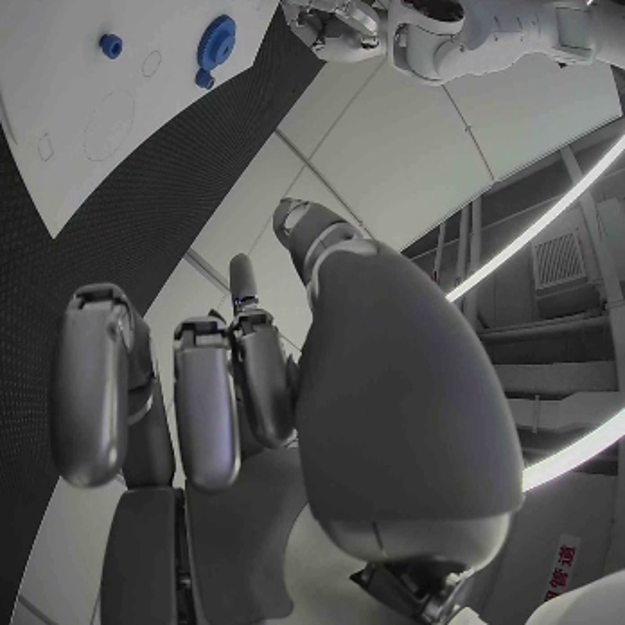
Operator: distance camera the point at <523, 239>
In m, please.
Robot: about 1.59 m
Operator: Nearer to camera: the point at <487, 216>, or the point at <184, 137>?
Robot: the point at <184, 137>
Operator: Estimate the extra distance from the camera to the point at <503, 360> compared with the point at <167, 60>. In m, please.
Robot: about 2.27 m
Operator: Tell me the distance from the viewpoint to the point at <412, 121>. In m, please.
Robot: about 1.25 m
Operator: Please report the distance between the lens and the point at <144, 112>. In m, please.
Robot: about 0.19 m
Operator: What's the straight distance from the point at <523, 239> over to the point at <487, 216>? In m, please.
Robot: about 2.33 m
